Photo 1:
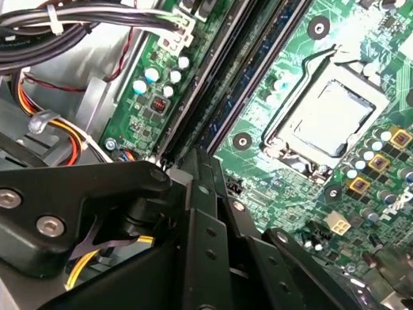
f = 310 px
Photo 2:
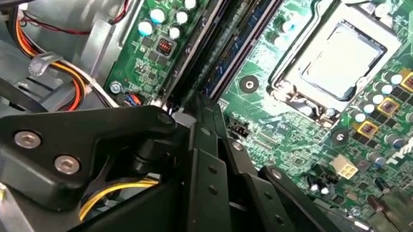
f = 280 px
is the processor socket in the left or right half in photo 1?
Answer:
right
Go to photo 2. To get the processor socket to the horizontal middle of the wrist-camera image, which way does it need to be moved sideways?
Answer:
left
